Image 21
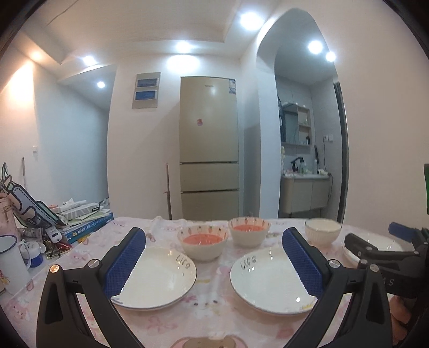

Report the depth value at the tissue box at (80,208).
Approximately 1.5 feet.
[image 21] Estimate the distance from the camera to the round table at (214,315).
Approximately 0.6 feet.
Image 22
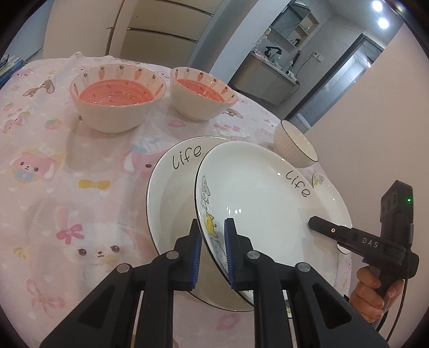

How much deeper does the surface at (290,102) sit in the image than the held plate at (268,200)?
Approximately 5.2 feet.
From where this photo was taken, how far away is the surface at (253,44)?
Approximately 3.4 feet.
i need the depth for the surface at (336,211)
Approximately 1.1 feet.
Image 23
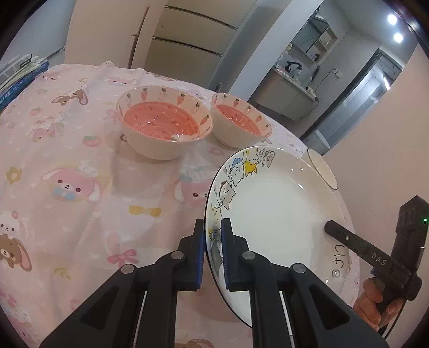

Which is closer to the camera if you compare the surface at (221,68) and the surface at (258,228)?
The surface at (258,228).
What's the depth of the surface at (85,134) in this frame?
Approximately 0.6 feet.
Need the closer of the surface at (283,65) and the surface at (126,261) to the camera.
The surface at (126,261).
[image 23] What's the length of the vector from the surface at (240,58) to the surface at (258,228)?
Approximately 5.0 feet.
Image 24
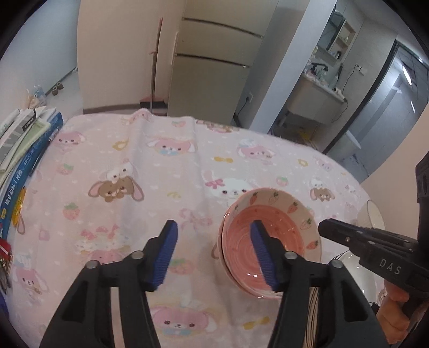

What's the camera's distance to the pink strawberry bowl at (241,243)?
Approximately 0.6 feet.
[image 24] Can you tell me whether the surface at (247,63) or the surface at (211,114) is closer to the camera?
The surface at (247,63).
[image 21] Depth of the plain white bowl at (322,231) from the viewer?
Approximately 1.1 feet.
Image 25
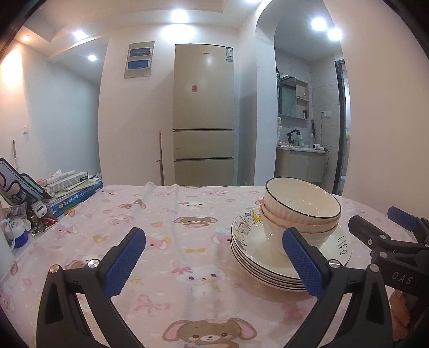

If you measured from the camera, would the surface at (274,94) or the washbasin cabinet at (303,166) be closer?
The surface at (274,94).
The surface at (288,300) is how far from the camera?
Approximately 0.5 feet.
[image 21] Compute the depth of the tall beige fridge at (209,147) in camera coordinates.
Approximately 4.6 feet.
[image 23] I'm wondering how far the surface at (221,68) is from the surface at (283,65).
Approximately 2.6 feet.
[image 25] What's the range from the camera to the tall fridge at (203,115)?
Approximately 4.2 feet.
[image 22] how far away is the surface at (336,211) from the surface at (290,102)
Approximately 6.3 feet.
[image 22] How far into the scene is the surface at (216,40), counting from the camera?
Approximately 3.5 feet.
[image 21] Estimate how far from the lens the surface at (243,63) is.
Approximately 5.7 feet.
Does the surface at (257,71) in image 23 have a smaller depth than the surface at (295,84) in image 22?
Yes.
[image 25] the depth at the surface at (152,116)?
Approximately 5.3 feet.
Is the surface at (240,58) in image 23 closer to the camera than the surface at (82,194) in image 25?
No.
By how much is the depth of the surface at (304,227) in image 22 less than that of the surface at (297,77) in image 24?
2.8 feet.
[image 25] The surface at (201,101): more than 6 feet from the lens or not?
No.
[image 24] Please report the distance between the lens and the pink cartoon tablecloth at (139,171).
Approximately 0.8 feet.
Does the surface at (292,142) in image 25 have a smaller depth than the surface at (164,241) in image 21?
No.
